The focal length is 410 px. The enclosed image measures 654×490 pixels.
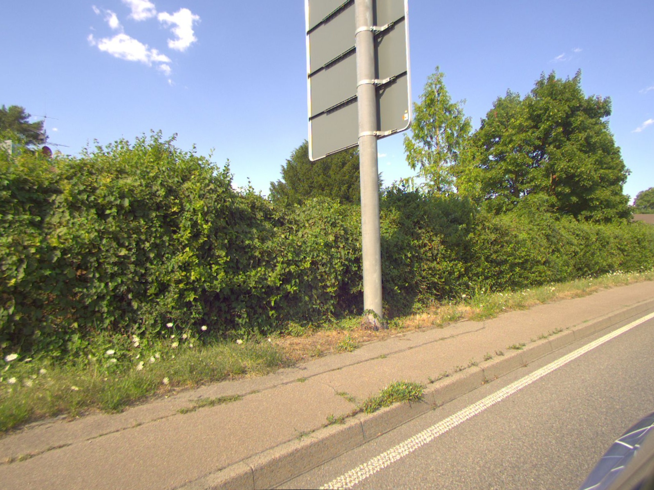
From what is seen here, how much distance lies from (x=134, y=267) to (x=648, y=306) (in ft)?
35.8

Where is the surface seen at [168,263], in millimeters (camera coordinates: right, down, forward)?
(-1889, 216, 4720)

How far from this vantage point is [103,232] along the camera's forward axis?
14.4 ft

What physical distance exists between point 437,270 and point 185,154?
17.6 feet

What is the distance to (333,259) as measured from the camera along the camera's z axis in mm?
6591

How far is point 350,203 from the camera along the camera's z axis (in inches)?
352

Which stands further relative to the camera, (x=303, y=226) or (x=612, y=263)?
(x=612, y=263)

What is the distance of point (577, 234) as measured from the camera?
50.8 ft

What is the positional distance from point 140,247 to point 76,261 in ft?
2.37

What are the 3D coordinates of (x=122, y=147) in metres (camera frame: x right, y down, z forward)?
(-2.85, -1.31, 5.49)

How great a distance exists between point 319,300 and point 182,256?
8.91 ft

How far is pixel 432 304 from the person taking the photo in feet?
26.7

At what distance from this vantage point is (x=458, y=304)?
8.75m

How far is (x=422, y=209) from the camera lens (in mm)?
8603

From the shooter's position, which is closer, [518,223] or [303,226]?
[303,226]

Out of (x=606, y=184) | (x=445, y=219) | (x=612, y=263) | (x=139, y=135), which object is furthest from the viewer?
(x=606, y=184)

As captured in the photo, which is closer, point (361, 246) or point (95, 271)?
point (95, 271)

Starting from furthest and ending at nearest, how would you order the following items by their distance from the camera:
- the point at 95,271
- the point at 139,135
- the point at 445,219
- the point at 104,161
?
the point at 445,219, the point at 139,135, the point at 104,161, the point at 95,271

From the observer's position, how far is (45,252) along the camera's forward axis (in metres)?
3.99

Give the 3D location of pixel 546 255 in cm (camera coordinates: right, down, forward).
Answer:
(676, 32, 1299)

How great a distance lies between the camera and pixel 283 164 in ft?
65.1

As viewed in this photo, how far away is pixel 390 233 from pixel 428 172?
1059 cm

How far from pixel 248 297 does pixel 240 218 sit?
3.76 feet
